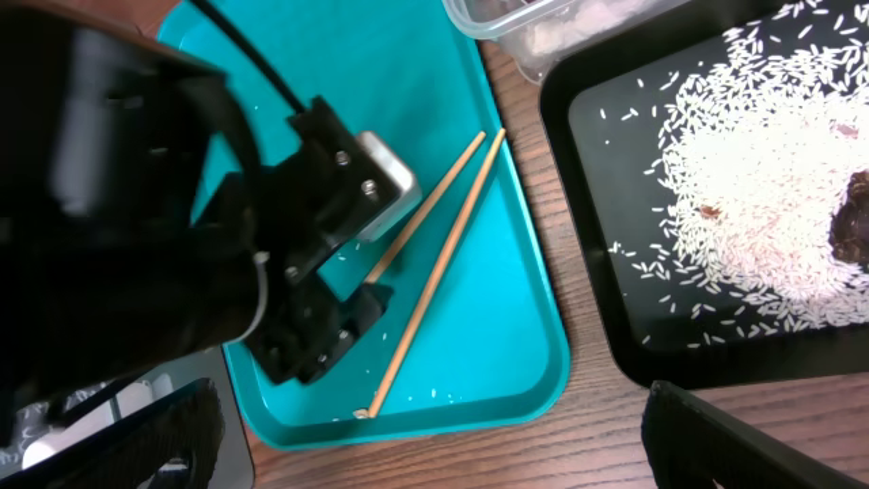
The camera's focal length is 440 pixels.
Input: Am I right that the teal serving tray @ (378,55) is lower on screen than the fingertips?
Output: nope
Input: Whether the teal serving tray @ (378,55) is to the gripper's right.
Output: nope
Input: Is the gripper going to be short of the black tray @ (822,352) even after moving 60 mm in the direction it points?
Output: yep
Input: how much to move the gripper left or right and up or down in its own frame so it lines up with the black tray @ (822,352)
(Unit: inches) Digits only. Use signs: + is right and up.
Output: +7.9, -2.9
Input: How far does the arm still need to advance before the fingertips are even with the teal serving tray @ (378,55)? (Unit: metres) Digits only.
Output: 0.287
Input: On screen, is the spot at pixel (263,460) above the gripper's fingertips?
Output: nope
